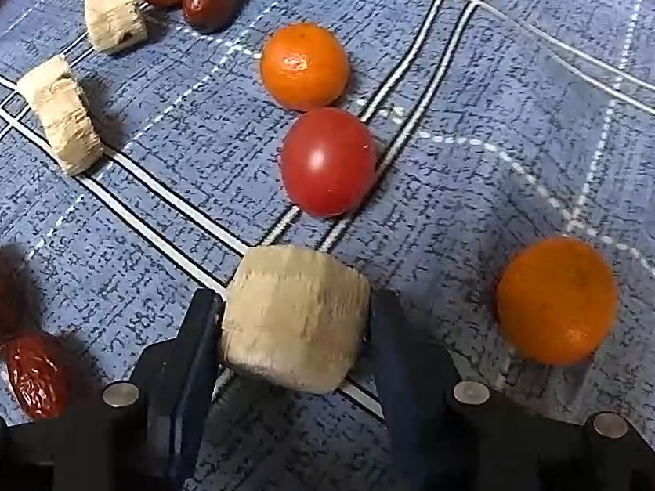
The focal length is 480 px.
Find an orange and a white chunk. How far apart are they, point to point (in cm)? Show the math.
Orange: pixel (555, 291), depth ≈ 10.2 cm
White chunk: pixel (294, 323), depth ≈ 10.1 cm
Gap in the image plane ≈ 6.3 cm
Depth gap = 10.2 − 10.1 = 0.1 cm
Straight-line distance = √(gap in the image plane² + depth gap²) = √(6.3² + 0.1²) = 6.3 cm
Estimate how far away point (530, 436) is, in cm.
6.5
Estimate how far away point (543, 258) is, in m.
0.109
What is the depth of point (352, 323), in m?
0.108
